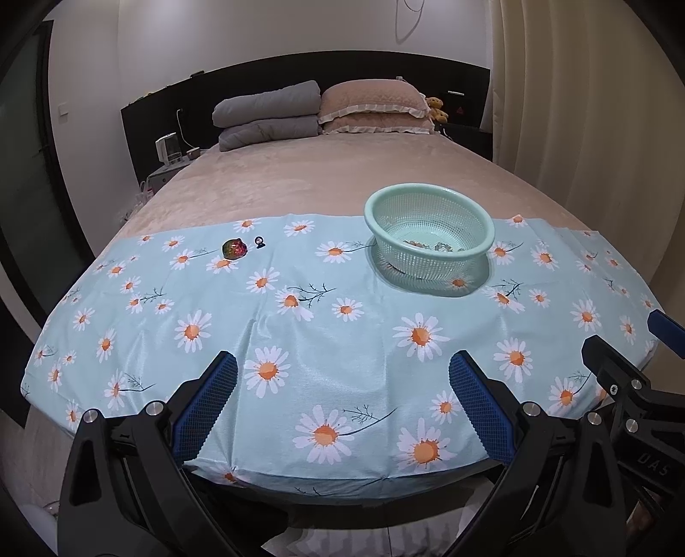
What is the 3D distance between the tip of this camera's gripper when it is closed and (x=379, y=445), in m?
0.16

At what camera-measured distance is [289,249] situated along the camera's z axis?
44.5 centimetres

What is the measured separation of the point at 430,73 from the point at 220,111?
1489 millimetres

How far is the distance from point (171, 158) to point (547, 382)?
213.8cm

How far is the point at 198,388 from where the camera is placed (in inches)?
2.93

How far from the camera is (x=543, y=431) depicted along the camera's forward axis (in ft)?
0.16

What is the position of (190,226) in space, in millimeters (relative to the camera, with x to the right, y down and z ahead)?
(-373, -130, 568)

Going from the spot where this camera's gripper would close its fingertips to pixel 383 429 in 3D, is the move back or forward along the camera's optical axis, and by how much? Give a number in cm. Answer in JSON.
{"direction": "forward", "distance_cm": 10.2}

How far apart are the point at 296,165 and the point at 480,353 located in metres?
0.83

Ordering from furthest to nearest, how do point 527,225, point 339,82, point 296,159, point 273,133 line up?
point 339,82, point 273,133, point 296,159, point 527,225

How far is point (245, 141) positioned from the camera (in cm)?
130.0

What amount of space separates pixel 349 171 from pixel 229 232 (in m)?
0.43

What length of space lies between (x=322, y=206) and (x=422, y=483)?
0.54m

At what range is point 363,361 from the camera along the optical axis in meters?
0.28

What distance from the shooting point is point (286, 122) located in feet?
4.25

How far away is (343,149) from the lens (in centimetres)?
101.6

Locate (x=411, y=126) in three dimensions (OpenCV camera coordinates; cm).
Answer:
(42.0, -90.8, 134.9)

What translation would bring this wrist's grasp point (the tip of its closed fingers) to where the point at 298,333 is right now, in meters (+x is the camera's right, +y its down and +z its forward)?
(-0.052, 0.031, 0.184)

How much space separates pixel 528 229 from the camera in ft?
1.52

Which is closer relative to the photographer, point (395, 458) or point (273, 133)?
point (395, 458)

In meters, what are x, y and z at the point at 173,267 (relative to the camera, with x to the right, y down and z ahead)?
(-0.328, -0.023, 0.440)

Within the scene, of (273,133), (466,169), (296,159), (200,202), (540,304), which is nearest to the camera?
(540,304)

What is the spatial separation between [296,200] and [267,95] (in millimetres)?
1093

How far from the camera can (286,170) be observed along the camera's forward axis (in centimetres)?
81.3

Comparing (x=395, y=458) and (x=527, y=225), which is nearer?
(x=395, y=458)

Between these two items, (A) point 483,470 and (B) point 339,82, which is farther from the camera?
(B) point 339,82

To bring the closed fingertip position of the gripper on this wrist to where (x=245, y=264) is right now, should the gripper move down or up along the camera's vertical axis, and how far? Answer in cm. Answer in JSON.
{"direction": "up", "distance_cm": 6.0}
